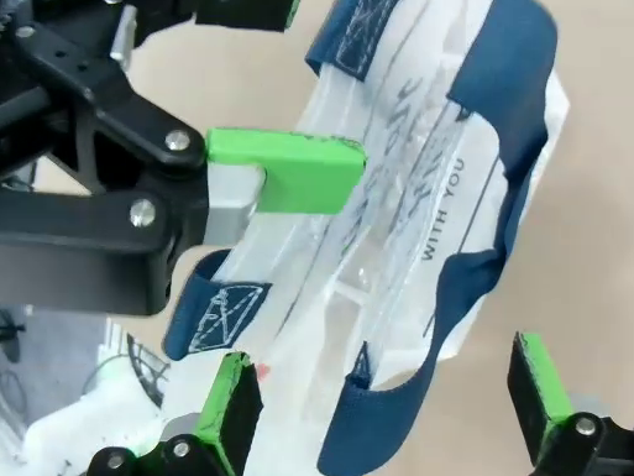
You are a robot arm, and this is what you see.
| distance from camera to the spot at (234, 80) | 52.1 centimeters |
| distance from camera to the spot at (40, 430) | 65.5 centimeters |
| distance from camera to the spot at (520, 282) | 36.2 centimeters |
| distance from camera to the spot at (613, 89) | 31.0 centimeters |
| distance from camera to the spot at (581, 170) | 32.9 centimeters |
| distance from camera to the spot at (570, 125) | 33.2 centimeters |
